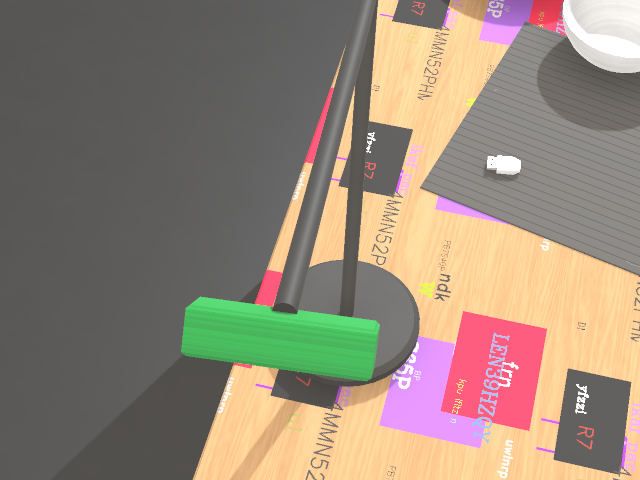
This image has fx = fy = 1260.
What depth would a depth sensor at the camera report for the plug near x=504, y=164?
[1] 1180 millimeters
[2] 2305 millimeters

1

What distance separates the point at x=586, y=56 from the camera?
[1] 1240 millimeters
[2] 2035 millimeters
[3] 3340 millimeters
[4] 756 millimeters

1

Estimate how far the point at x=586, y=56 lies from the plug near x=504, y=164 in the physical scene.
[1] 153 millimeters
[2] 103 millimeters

1

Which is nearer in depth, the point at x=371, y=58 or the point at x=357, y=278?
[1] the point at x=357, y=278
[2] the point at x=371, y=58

2

